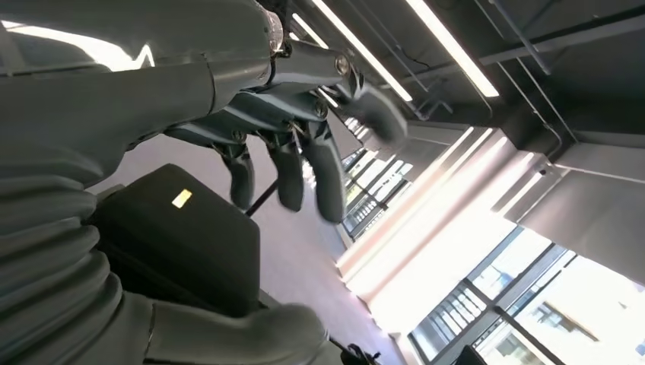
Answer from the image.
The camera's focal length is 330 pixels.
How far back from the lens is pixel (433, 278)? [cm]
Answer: 229
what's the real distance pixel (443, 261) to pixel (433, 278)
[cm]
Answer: 14
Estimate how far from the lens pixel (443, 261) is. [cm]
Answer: 228
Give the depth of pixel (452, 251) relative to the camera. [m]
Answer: 2.27
